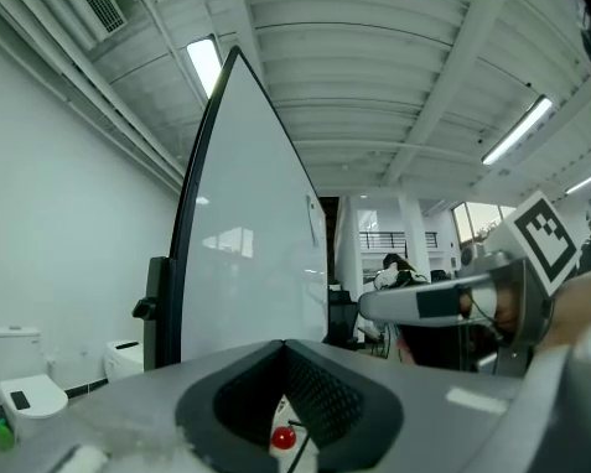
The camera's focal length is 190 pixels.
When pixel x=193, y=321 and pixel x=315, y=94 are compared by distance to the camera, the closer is pixel x=193, y=321.
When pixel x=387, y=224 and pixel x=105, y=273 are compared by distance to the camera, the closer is pixel x=105, y=273.
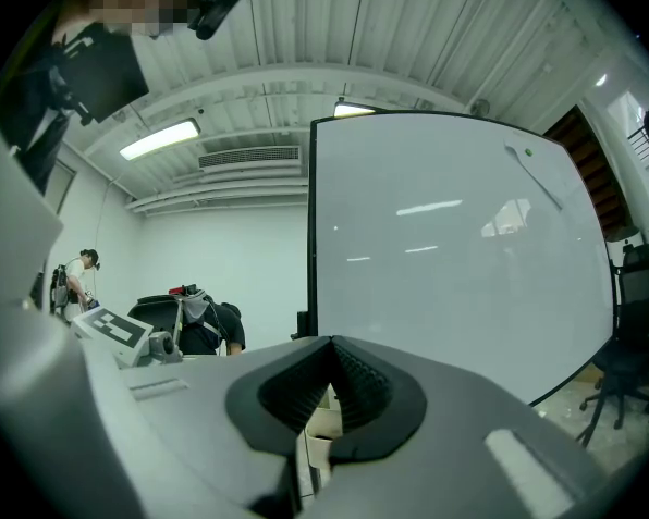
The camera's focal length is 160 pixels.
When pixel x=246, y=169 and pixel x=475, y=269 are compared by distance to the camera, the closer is pixel x=475, y=269.
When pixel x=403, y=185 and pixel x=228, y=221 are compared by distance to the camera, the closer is pixel x=403, y=185.
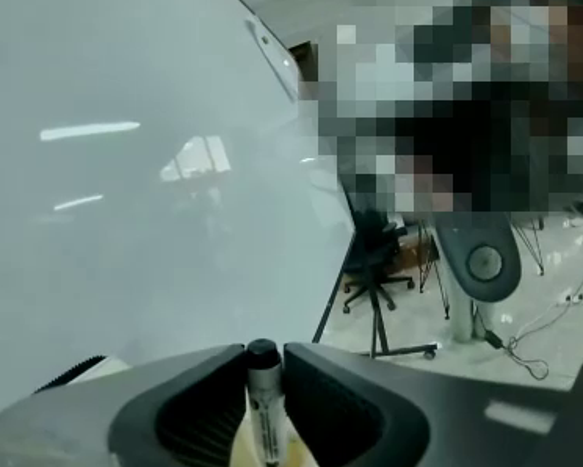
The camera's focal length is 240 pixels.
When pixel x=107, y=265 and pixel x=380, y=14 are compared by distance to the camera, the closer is pixel x=107, y=265.
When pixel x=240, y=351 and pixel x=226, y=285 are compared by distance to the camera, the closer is pixel x=240, y=351.
